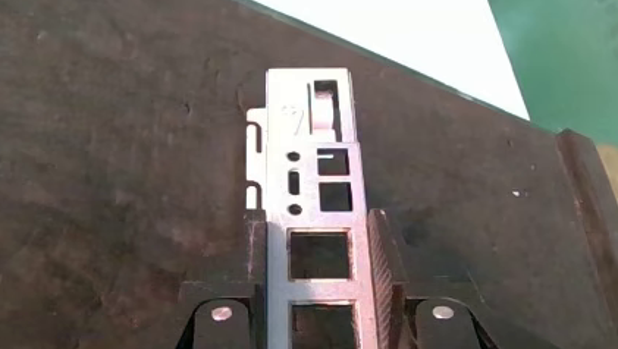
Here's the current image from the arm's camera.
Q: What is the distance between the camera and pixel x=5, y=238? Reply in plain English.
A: Close to 14.9 cm.
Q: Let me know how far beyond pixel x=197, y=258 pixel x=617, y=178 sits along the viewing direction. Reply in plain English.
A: Depth difference is 16.4 cm.
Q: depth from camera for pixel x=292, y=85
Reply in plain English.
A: I'd say 19.4 cm.
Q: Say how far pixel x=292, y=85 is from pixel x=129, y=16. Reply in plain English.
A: Around 6.5 cm, point to point.
